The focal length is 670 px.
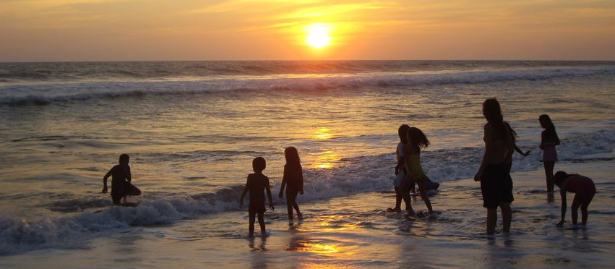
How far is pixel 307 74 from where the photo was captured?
61.7 meters

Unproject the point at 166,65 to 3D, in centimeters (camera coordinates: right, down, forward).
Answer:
(-1558, -763, 7410)

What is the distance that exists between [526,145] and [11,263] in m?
12.6

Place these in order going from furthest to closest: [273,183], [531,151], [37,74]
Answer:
[37,74] → [531,151] → [273,183]

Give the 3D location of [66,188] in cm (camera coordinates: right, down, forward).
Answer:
(-405, 91, 1130)

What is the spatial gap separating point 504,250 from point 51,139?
47.3 ft

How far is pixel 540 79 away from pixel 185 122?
41201 mm

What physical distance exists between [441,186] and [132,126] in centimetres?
1256

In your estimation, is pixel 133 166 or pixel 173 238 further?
pixel 133 166

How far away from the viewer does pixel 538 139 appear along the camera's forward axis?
58.5ft

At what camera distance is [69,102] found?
2909 cm

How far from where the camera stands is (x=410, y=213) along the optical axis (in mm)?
9236

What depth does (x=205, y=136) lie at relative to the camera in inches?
751

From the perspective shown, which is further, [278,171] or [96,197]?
[278,171]

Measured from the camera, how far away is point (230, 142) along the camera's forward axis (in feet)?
57.5

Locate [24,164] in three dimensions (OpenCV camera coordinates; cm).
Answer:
(-571, 60, 1354)

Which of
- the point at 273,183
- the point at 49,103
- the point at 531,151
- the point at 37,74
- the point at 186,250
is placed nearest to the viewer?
the point at 186,250

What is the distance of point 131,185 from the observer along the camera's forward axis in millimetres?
10160

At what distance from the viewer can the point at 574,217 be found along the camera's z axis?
7.89 meters

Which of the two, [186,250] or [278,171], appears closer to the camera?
[186,250]

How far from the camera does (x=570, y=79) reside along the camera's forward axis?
56.6 metres

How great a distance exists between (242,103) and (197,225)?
22.5m

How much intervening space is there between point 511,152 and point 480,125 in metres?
15.2
